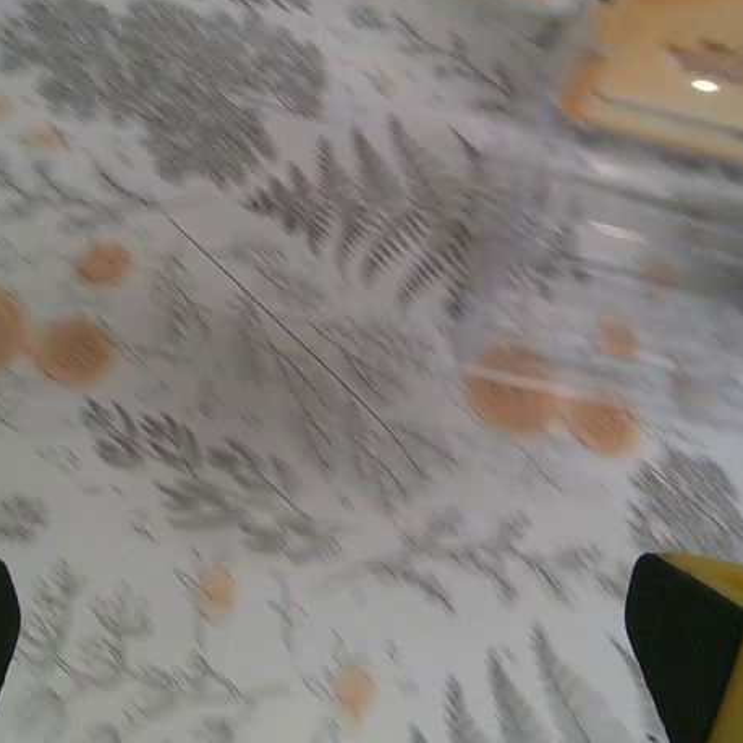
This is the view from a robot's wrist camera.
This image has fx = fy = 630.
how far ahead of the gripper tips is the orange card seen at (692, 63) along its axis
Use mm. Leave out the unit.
159
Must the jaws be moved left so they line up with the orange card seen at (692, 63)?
Nope.
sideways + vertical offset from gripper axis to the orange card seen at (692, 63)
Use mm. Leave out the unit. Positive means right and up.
124, 69
